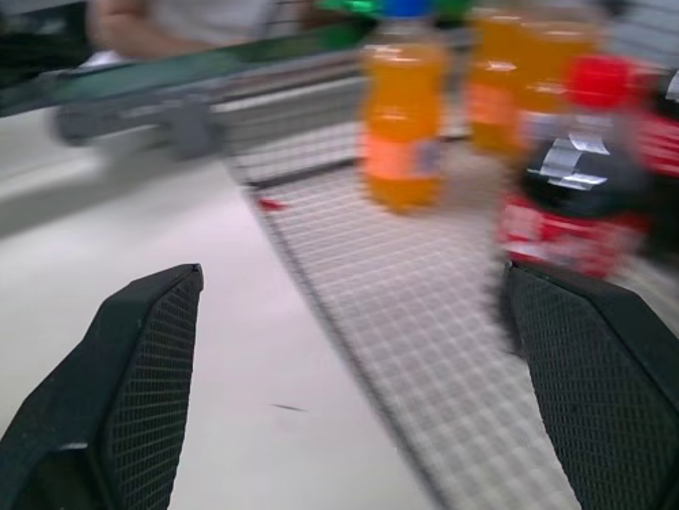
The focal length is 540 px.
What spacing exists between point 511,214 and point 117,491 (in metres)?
0.245

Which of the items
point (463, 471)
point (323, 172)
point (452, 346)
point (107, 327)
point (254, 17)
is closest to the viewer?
point (107, 327)

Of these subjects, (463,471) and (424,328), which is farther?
(424,328)

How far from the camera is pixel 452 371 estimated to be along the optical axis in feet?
0.987

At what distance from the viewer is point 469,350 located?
313mm

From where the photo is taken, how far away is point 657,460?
6.5 centimetres

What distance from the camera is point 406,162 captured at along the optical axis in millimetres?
402

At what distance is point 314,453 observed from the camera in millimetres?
261

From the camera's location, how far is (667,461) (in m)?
0.063

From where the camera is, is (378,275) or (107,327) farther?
(378,275)

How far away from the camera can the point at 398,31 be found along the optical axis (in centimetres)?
36.5

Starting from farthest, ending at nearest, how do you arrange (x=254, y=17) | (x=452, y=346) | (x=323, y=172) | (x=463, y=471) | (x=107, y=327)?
1. (x=254, y=17)
2. (x=323, y=172)
3. (x=452, y=346)
4. (x=463, y=471)
5. (x=107, y=327)

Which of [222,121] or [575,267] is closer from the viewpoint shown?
[575,267]

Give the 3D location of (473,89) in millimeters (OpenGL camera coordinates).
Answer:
(113, 141, -460)

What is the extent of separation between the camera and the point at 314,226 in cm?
41.8

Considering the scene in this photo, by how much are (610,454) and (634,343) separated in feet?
0.050

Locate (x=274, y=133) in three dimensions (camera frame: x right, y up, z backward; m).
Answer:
(-0.068, 0.127, -0.557)

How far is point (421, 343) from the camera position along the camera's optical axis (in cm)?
31.8

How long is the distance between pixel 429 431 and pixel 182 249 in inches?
9.02

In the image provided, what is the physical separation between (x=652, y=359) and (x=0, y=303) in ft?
1.312

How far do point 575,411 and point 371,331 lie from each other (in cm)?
24.8

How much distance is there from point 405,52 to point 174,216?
0.730 ft

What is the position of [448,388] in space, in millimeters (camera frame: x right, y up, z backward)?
(58, -71, -291)
